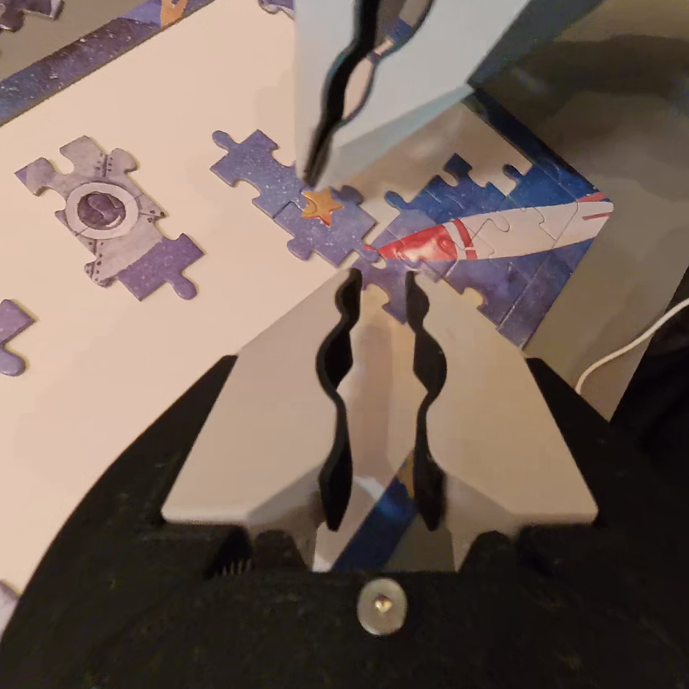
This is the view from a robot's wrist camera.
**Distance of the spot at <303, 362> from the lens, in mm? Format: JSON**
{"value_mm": 96}

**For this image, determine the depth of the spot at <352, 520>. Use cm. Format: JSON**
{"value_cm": 15}

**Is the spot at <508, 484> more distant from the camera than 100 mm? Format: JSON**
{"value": false}

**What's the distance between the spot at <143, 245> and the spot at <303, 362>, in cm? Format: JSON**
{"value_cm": 10}

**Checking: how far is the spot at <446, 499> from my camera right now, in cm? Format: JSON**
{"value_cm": 7}

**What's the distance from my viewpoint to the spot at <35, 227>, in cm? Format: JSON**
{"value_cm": 16}

